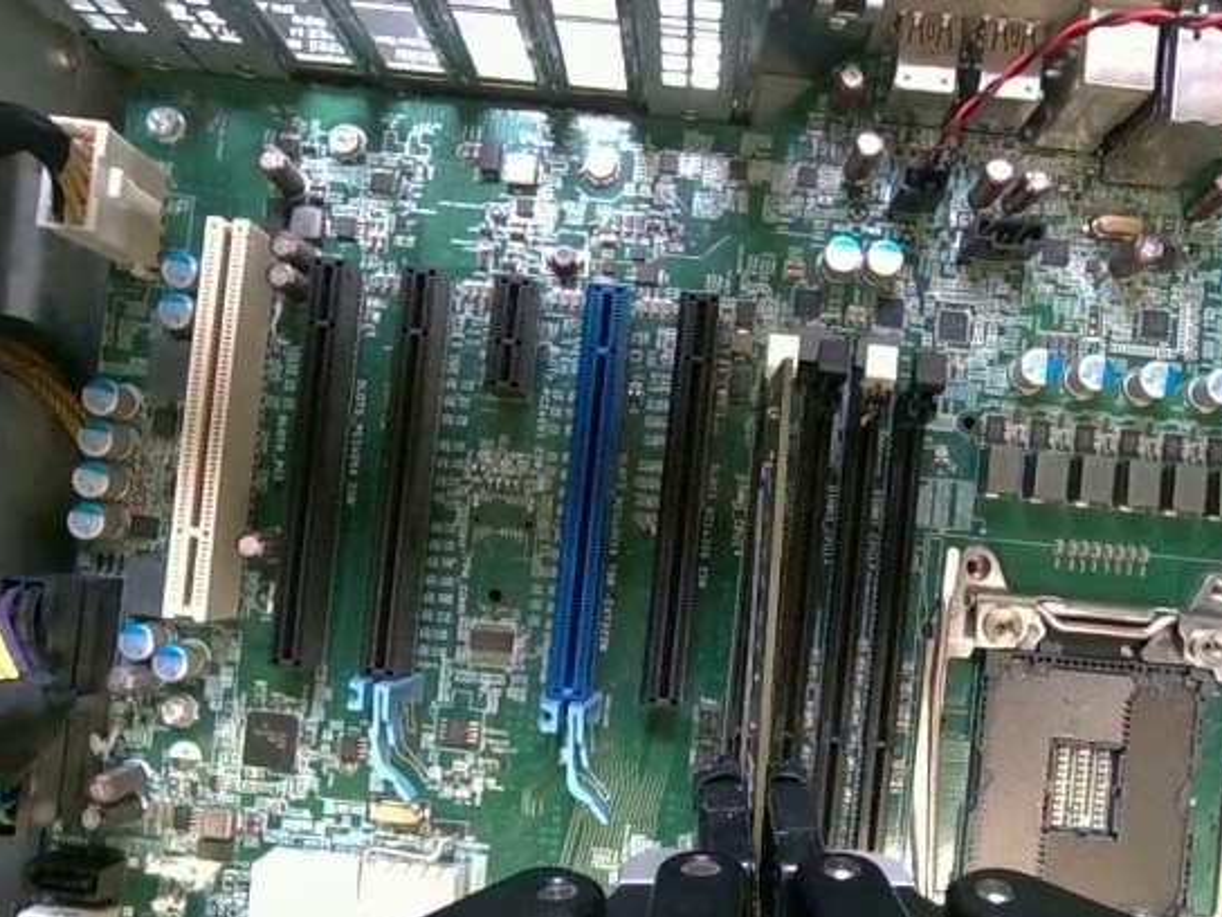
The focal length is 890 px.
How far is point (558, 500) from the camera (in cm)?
19.9
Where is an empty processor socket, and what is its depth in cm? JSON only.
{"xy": [1088, 776], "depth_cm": 19.5}
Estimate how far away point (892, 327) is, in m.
0.199
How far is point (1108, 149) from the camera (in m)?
0.196
